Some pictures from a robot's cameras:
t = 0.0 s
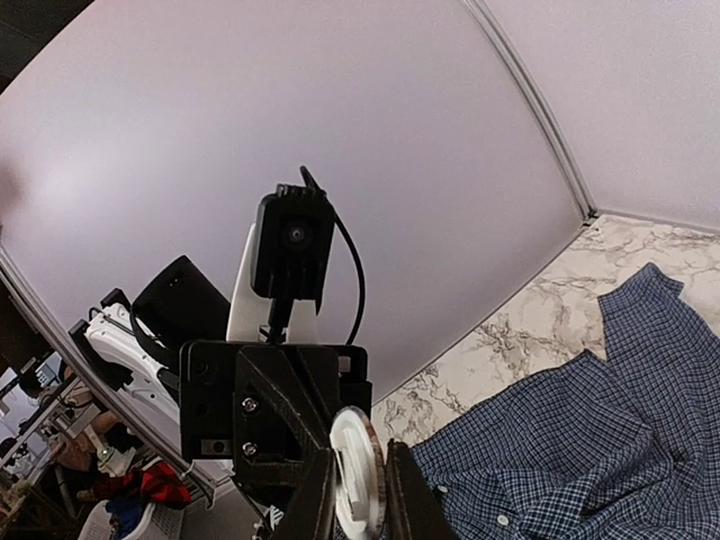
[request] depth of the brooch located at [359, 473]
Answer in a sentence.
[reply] Judging by eye, the brooch located at [359, 473] is 9.6 centimeters from the camera.
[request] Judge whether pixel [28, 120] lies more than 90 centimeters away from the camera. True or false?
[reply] false
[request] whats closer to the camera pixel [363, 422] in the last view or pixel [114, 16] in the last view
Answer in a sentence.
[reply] Of the two, pixel [363, 422] in the last view and pixel [114, 16] in the last view, the one nearest the camera is pixel [363, 422] in the last view.
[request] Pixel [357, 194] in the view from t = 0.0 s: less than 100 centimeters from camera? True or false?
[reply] true
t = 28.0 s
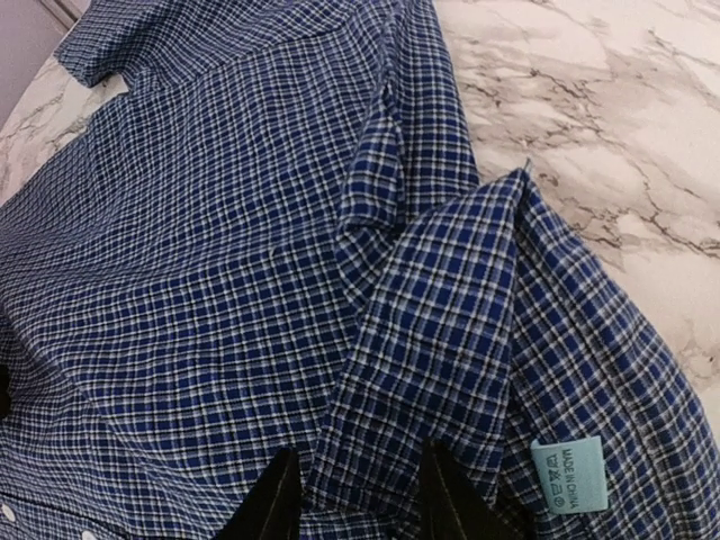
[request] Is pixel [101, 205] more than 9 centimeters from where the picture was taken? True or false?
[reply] true
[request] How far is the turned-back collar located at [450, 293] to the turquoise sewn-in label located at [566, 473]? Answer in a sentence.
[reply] Taking depth into account, the turned-back collar located at [450, 293] and the turquoise sewn-in label located at [566, 473] are 6.4 centimeters apart.
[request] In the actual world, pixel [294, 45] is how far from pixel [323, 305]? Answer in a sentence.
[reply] The vector from pixel [294, 45] to pixel [323, 305] has a length of 14.9 centimeters.
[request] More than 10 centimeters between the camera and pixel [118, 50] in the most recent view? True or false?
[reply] true
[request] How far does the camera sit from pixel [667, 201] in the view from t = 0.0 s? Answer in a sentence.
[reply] The depth of pixel [667, 201] in the view from t = 0.0 s is 51.4 centimeters.
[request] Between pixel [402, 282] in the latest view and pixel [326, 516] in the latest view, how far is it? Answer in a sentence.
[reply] The estimated distance from pixel [402, 282] in the latest view to pixel [326, 516] in the latest view is 8.1 centimeters.
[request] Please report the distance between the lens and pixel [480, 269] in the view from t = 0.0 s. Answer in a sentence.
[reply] Pixel [480, 269] in the view from t = 0.0 s is at a depth of 73.6 centimeters.
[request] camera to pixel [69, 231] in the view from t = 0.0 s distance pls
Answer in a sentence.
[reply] From where the picture was taken, pixel [69, 231] in the view from t = 0.0 s is about 57.4 centimeters away.
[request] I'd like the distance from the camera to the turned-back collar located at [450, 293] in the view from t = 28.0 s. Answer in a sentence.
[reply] The turned-back collar located at [450, 293] in the view from t = 28.0 s is at a depth of 10.3 centimeters.
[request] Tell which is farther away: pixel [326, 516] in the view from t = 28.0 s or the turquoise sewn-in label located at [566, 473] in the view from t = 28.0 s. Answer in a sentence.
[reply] Seen from the camera, of pixel [326, 516] in the view from t = 28.0 s and the turquoise sewn-in label located at [566, 473] in the view from t = 28.0 s the further one is pixel [326, 516] in the view from t = 28.0 s.
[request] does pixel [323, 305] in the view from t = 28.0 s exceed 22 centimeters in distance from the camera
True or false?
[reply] false
